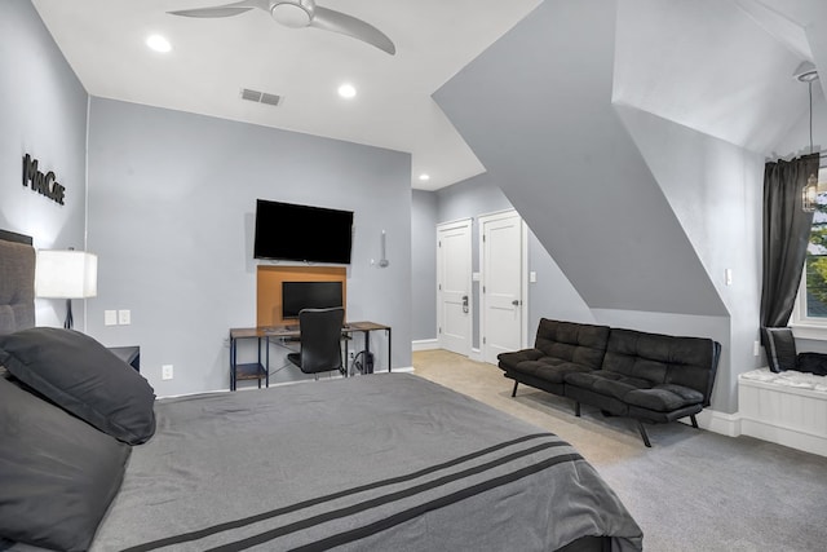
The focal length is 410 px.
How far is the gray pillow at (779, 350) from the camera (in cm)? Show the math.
Edge pixels: (779, 327), (779, 372)
Physical size ≈ 37.3 cm
Size in pixels = 372 - 327 = 45 px
Depth = focal length * physical size / size in pixels = 410 * 37.3 / 45 = 339.8 cm
